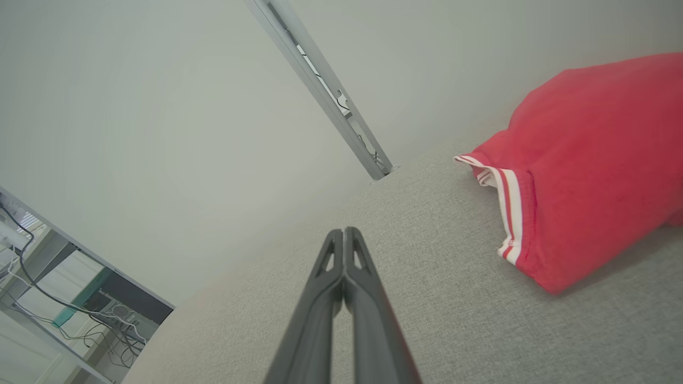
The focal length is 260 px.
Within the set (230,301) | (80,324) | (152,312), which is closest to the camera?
(230,301)

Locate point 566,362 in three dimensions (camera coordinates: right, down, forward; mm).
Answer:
(135, 89, 151)

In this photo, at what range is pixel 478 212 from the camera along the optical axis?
0.871 ft

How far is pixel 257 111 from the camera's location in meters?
0.69

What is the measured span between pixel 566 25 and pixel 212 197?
3.343 feet

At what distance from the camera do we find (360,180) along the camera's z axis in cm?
78.9

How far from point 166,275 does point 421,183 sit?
1.05m

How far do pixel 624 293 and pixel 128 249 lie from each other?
1.23m

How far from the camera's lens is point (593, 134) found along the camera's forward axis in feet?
0.59

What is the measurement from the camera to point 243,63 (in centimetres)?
63.2

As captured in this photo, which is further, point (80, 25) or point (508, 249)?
point (80, 25)

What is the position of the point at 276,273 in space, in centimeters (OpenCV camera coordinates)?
(-10.5, 9.8, 43.3)

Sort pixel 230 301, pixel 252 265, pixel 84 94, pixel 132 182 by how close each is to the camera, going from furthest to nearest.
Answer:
pixel 132 182 > pixel 84 94 > pixel 252 265 > pixel 230 301

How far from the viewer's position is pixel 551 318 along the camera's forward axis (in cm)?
16.9

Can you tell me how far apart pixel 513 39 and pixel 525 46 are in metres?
0.03

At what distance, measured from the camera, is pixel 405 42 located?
599 millimetres

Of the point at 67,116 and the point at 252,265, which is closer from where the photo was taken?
the point at 252,265

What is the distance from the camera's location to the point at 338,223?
17.01 inches

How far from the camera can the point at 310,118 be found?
0.70 meters

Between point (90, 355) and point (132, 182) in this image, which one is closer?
point (132, 182)

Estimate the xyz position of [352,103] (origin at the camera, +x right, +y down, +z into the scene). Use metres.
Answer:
(0.033, -0.287, 0.681)

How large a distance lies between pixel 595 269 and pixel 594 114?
0.377ft

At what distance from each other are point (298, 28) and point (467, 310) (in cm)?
66.6
